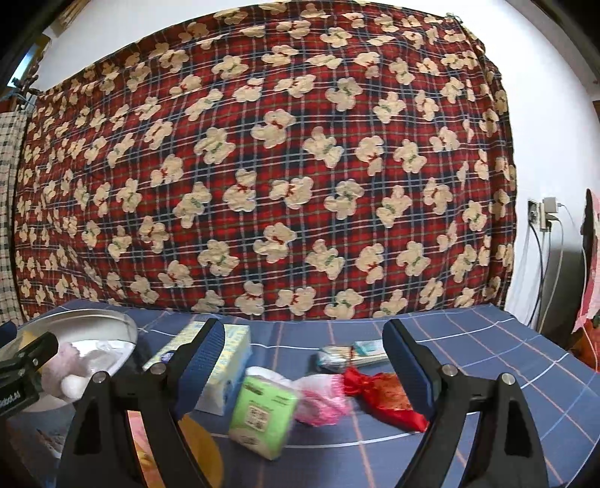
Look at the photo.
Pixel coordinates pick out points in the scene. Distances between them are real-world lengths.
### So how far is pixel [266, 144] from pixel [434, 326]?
About 471 millimeters.

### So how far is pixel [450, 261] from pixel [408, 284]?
About 118 millimeters.

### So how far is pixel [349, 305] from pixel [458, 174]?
About 370 millimeters.

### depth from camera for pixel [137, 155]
About 346 millimeters.

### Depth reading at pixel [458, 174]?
About 390 millimeters.

